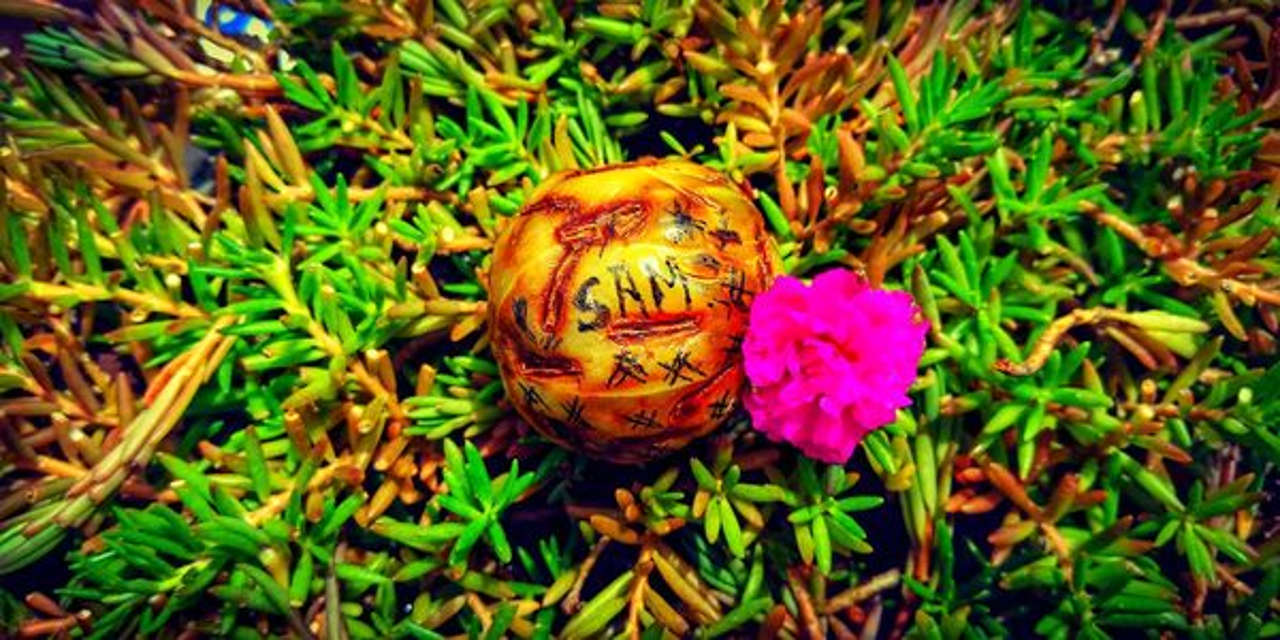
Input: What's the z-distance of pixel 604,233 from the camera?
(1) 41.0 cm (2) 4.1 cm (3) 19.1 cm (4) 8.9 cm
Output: (3) 19.1 cm
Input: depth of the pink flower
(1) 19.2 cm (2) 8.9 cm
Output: (1) 19.2 cm
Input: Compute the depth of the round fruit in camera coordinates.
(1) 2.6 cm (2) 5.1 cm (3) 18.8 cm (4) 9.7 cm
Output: (3) 18.8 cm
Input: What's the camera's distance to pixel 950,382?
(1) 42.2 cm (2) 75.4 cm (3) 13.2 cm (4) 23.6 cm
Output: (4) 23.6 cm
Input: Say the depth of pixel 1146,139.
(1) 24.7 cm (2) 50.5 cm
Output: (1) 24.7 cm
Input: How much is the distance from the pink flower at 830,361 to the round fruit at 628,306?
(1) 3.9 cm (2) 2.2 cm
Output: (1) 3.9 cm
